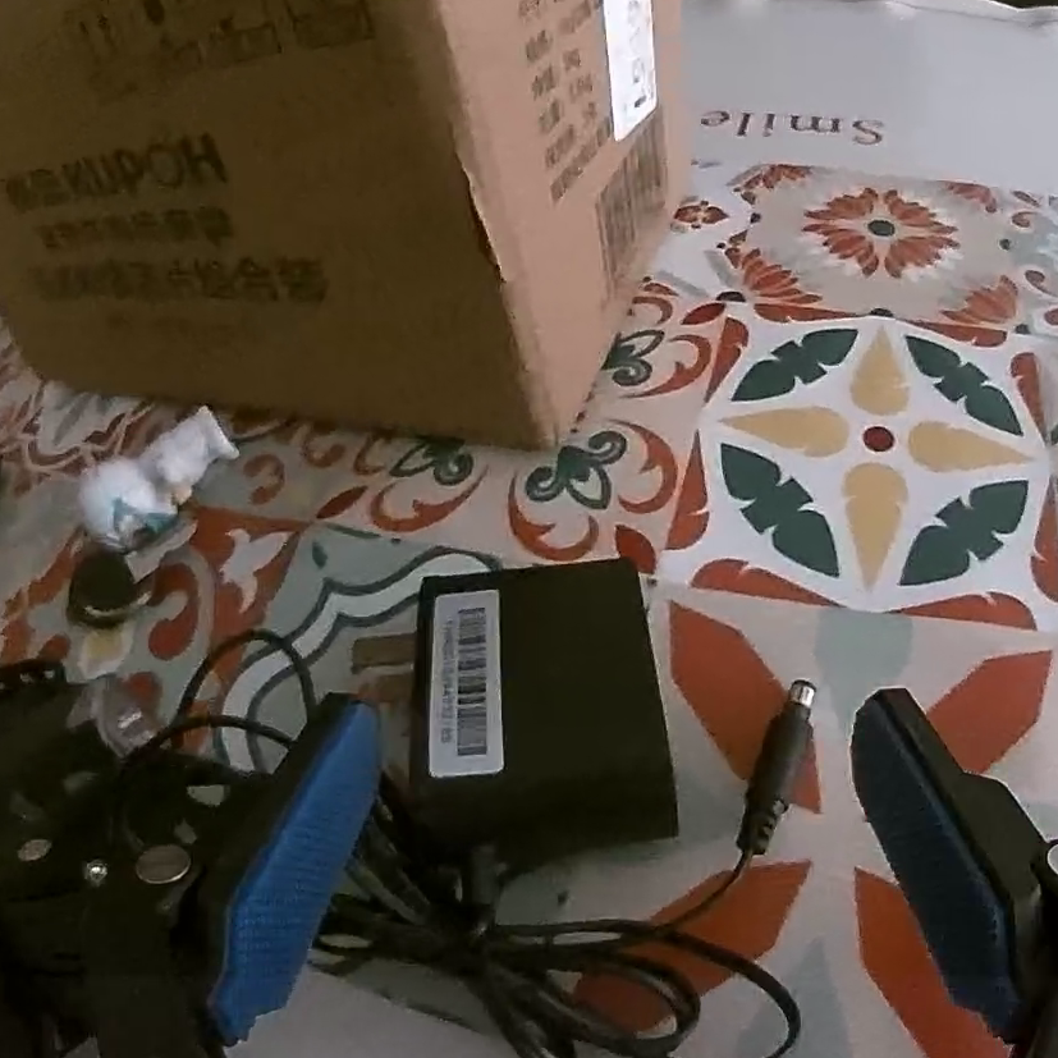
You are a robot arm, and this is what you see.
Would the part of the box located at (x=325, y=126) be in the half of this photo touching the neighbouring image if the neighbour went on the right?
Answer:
no
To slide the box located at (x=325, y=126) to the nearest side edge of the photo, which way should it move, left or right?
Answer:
left
